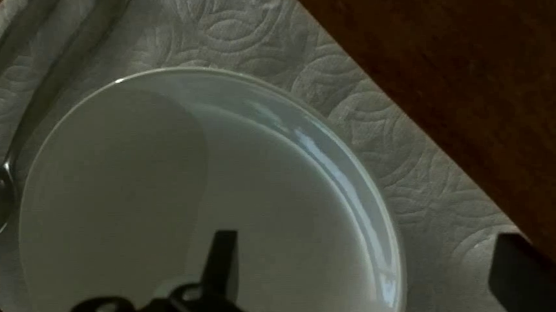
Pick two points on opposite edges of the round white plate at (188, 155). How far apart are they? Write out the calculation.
Actual span ≈ 20.3 cm
Edges: (23, 196), (392, 220)
Span in the image = sqrt((392 - 23)^2 + (220 - 196)^2) = 370 px
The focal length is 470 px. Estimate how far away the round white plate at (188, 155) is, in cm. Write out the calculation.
Depth = focal length * actual span / span in the image = 470 * 20.3 / 370 = 25.8 cm
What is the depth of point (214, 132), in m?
0.252
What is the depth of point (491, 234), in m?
0.246
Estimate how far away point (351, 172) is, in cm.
23.3
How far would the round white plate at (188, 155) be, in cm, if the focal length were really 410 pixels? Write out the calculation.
Depth = focal length * actual span / span in the image = 410 * 20.3 / 370 = 22.5 cm
